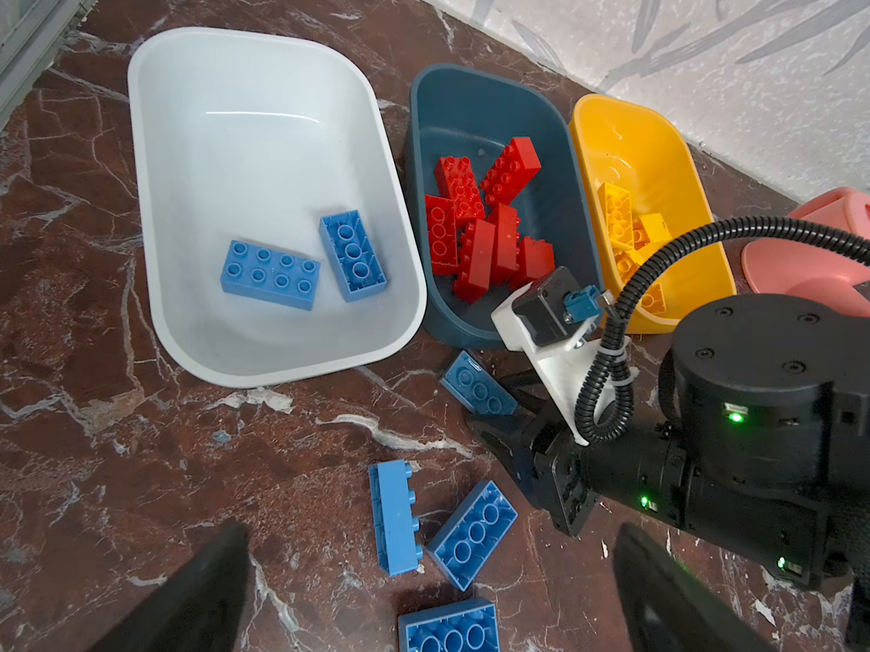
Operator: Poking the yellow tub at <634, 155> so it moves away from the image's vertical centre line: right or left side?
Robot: left
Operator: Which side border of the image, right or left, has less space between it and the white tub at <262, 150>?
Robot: left
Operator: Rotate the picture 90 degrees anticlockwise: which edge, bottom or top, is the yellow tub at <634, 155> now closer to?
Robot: top
